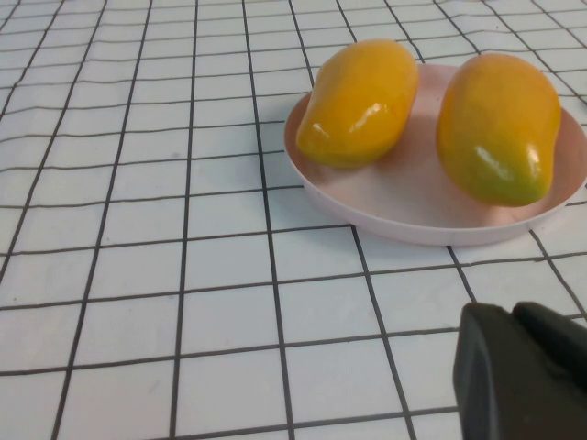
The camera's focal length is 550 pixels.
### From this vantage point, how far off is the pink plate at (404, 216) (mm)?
319mm

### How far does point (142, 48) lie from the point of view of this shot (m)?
0.504m

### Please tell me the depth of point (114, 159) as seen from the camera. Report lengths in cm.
37.7cm

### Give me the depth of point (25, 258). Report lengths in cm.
31.0cm

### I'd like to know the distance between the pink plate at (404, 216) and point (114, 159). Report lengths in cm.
19.8cm

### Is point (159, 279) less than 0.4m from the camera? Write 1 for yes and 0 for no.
1

